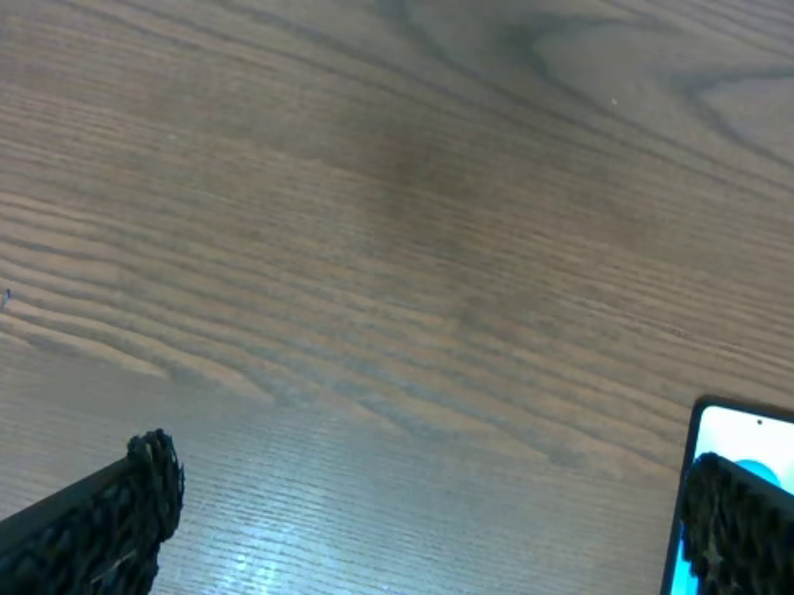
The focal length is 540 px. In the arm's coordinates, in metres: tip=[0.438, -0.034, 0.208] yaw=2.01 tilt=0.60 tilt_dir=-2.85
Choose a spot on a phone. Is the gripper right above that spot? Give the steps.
Phone: at (760, 435)
Where the gripper would land: (389, 407)
Gap right in the picture ~ 0.220 m
Gap up in the picture ~ -0.015 m
Picture right, in the arm's axes = (cos(yaw), sin(yaw)) = (cos(2.01), sin(2.01)) = (-0.425, 0.905)
Picture up, in the arm's axes = (-sin(yaw), cos(yaw)) = (-0.905, -0.425)
Move = gap right * picture right + gap up * picture up = 0.220 * (-0.425, 0.905) + (-0.015) * (-0.905, -0.425) = (-0.080, 0.205) m
New position = tip + move = (0.438, -0.034) + (-0.080, 0.205) = (0.358, 0.171) m
Distance to move = sqrt((-0.080)**2 + 0.205**2) = 0.220 m
Lined up (within 0.02 m)? 0.220 >= 0.02, so no
